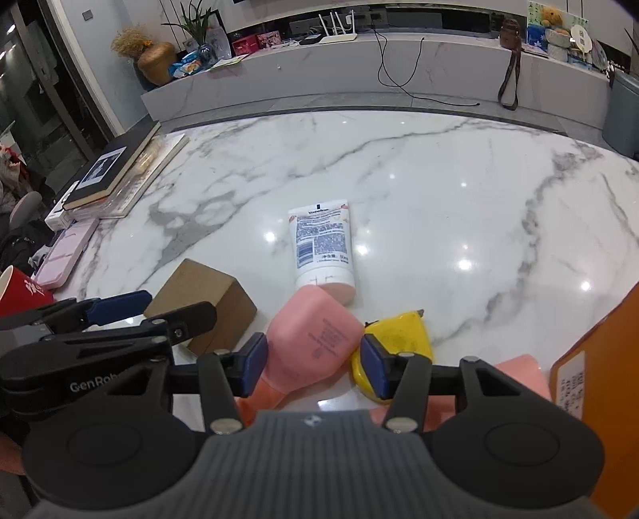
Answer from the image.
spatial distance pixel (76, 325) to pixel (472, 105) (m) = 1.62
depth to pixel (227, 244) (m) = 0.30
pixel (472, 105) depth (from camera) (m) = 1.17
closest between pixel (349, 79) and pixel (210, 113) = pixel (349, 79)
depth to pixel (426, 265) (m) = 0.23
